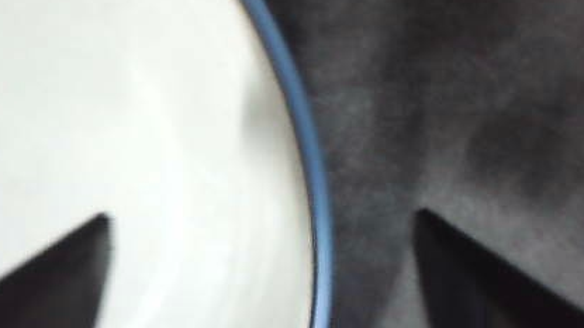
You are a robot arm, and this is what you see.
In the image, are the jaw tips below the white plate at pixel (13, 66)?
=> yes
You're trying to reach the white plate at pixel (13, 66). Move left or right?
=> left
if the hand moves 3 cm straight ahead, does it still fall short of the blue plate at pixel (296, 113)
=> no
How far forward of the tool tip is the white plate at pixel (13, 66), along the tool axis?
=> 57 mm
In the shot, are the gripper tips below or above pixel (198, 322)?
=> above
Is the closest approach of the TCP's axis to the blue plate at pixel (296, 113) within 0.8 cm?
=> no
